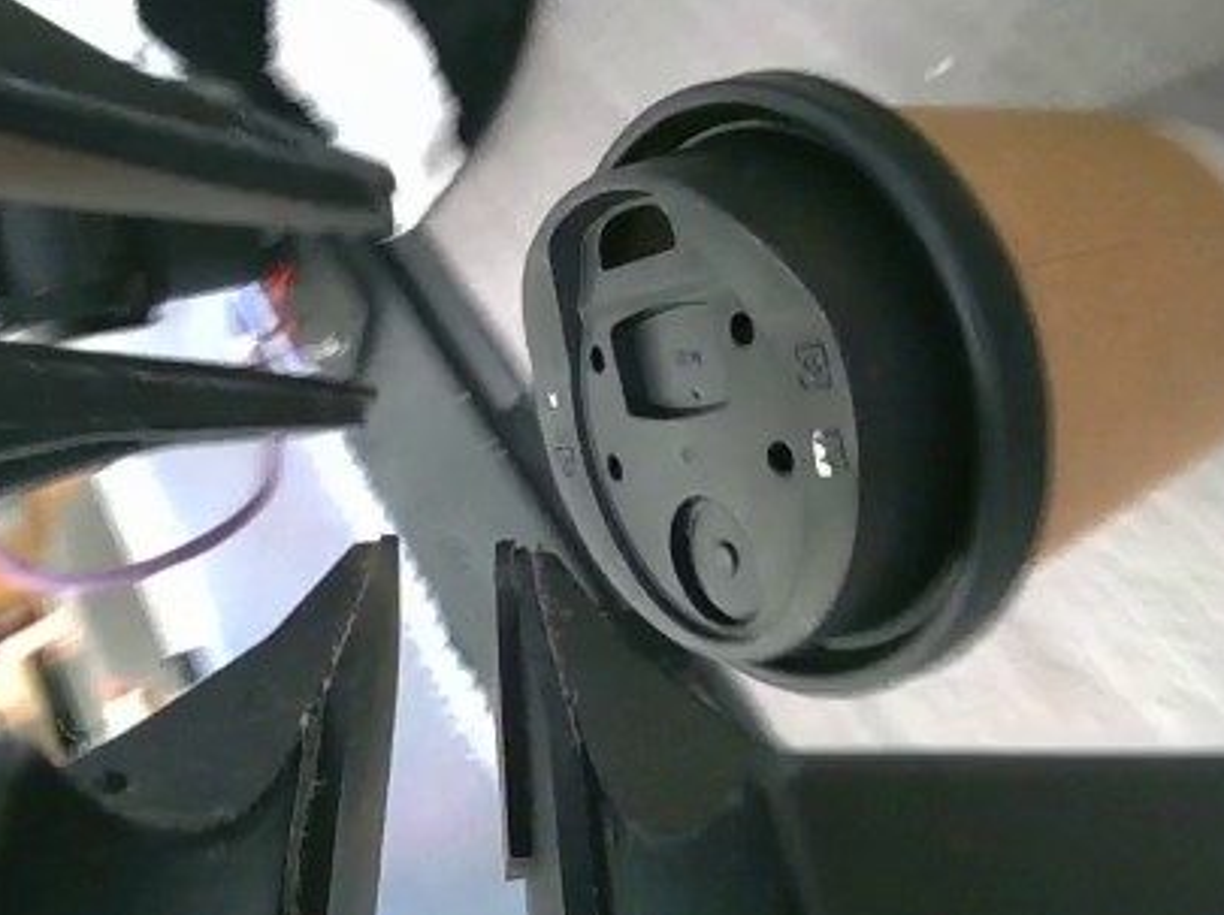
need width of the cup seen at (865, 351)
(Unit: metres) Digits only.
0.076
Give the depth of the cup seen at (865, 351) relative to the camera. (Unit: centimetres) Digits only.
13.8
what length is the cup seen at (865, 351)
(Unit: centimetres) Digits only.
11.0
